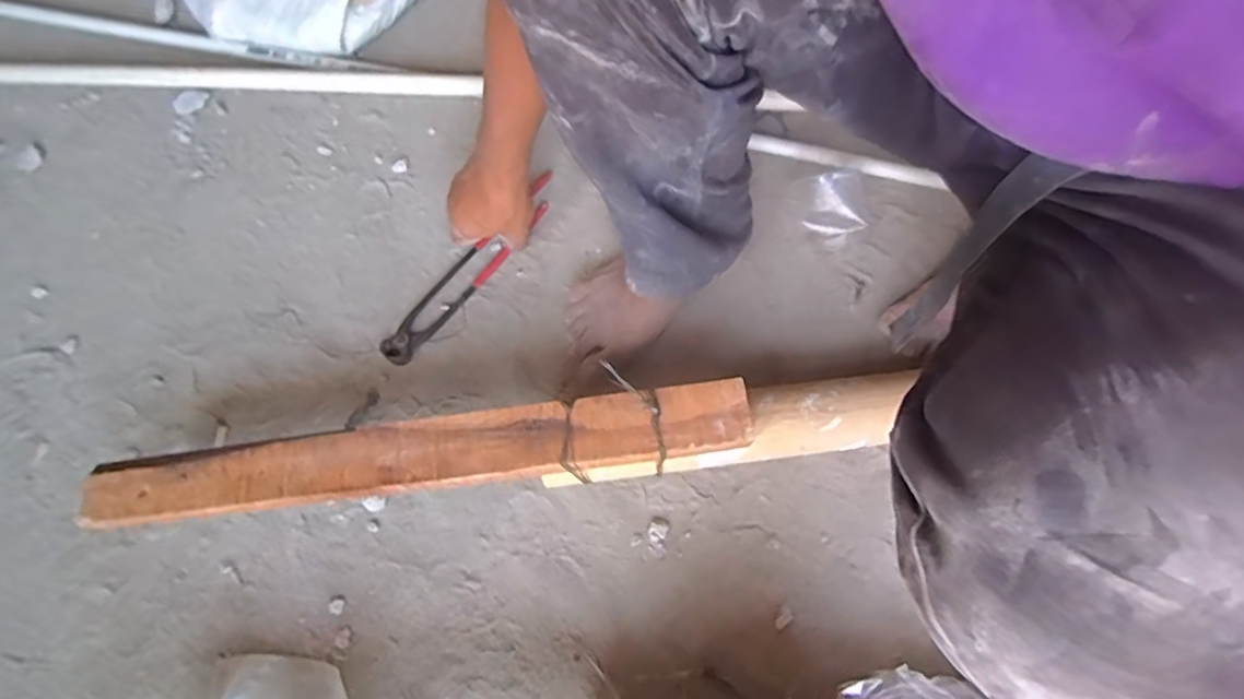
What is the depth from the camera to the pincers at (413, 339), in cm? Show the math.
Edges: (552, 177), (382, 356)
Real size across the view: about 25.8 cm
Size in the image = sqrt((552 - 382)^2 + (356 - 177)^2) = 247 px
Focal length: about 630 px
Depth = focal length * real size / size in the image = 630 * 25.8 / 247 = 65.8 cm
